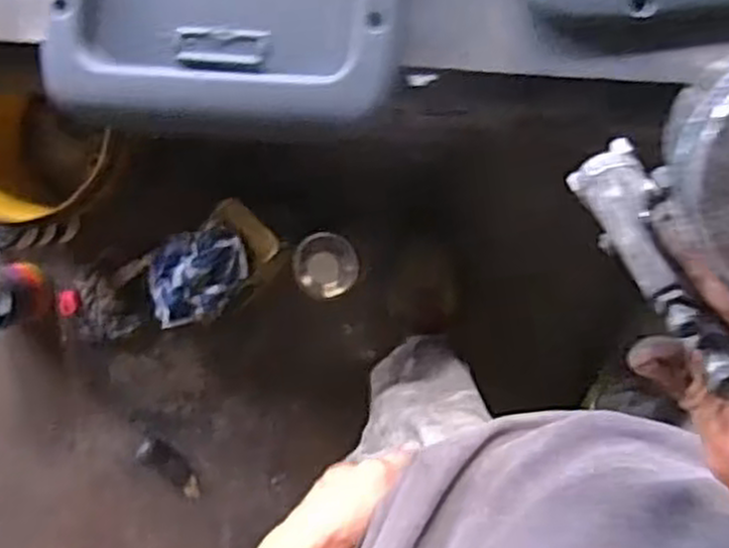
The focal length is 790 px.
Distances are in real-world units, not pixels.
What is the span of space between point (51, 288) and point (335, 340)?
489mm

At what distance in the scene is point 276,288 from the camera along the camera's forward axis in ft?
4.196

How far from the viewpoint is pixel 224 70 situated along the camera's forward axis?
0.622 metres

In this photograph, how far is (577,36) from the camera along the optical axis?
1.954ft

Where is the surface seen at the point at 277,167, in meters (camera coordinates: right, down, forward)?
(-0.133, -0.166, 1.191)

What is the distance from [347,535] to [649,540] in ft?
0.561

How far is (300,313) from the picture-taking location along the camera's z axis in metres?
1.269

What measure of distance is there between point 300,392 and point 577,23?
0.849m

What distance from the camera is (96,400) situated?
136.2cm

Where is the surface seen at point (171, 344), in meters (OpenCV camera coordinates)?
(-0.321, 0.112, 1.336)

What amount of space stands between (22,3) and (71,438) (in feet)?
3.009

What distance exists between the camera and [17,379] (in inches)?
52.33

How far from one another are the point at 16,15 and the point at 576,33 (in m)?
0.456

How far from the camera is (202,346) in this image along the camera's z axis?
4.373ft

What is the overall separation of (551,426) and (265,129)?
313mm

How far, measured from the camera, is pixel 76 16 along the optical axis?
0.612 m

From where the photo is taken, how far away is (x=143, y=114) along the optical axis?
0.642 meters

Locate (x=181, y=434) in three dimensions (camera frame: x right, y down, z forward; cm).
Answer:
(-30.4, 25.9, 135.2)
